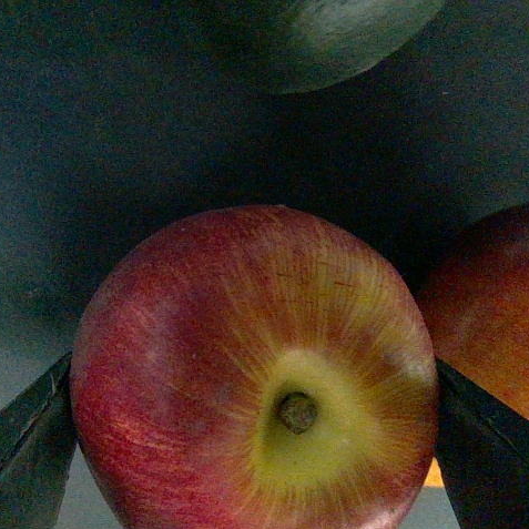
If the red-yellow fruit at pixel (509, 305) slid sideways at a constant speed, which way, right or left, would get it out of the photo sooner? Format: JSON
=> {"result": "right"}
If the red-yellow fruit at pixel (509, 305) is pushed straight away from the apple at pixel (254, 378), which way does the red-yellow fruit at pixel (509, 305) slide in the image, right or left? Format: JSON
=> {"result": "right"}
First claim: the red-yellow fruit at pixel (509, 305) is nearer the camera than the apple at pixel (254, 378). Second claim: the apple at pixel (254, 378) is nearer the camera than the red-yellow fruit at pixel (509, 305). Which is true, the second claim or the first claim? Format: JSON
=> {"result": "the second claim"}
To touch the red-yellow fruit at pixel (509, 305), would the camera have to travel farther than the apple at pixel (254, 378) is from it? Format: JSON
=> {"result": "yes"}
